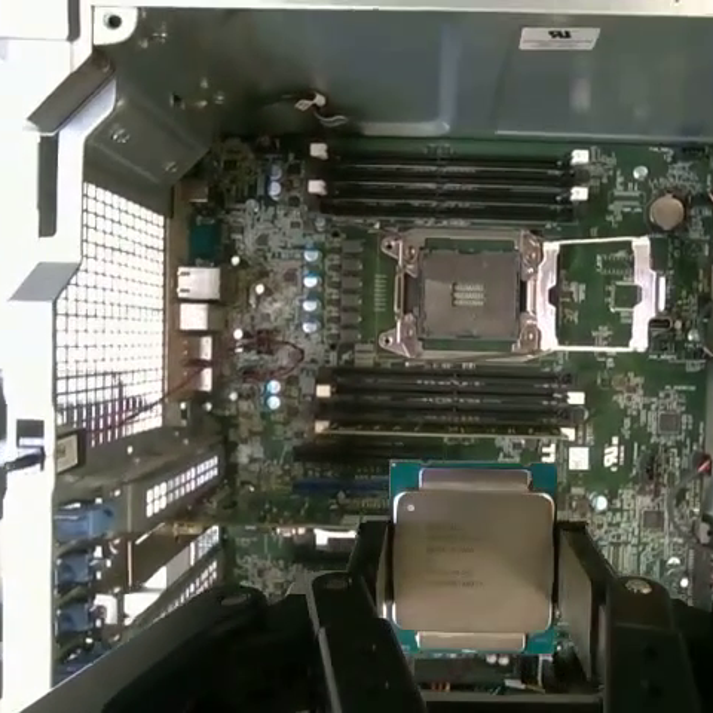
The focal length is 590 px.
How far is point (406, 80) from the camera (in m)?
0.275
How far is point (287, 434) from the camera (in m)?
0.350
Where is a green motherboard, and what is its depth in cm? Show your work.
Location: (345, 230)
Opposite edges: (221, 365), (704, 367)
Size in pixels = √((704 - 221)² + (367 - 365)²) = 483 px
Physical size ≈ 28.6 cm
Distance = focal length × physical size / size in pixels = 590 × 28.6 / 483 = 34.9 cm
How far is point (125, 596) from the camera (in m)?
0.248
